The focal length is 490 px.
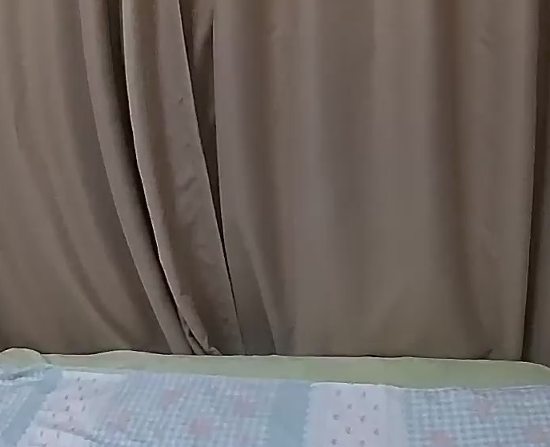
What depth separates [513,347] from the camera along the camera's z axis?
958mm

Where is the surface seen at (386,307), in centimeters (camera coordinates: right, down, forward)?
(22.6, 17.0, 97.4)

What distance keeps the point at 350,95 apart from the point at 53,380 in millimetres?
890

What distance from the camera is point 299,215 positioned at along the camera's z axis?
3.227 feet

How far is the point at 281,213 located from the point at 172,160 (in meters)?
0.262

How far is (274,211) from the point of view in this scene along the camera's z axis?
3.379 feet

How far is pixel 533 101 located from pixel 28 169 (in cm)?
107.7

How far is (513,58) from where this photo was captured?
2.587 ft

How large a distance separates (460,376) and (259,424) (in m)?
0.411

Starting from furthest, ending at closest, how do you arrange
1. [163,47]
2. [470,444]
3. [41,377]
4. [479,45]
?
[41,377]
[163,47]
[479,45]
[470,444]

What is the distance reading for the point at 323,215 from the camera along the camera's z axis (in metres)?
0.952

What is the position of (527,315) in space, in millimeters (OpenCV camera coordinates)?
(551, 191, 965)

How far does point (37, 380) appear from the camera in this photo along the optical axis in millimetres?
1050

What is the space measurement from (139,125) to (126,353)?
1.737ft

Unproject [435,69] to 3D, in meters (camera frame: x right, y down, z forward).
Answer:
(0.265, -0.284, 0.817)

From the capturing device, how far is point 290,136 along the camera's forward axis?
950 millimetres

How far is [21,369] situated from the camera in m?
1.089

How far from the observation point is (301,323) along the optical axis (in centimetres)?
105.2

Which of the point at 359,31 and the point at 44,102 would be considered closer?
the point at 359,31

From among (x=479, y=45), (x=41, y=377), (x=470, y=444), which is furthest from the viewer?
(x=41, y=377)

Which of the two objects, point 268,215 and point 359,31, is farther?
point 268,215

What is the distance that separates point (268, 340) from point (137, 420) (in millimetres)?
387
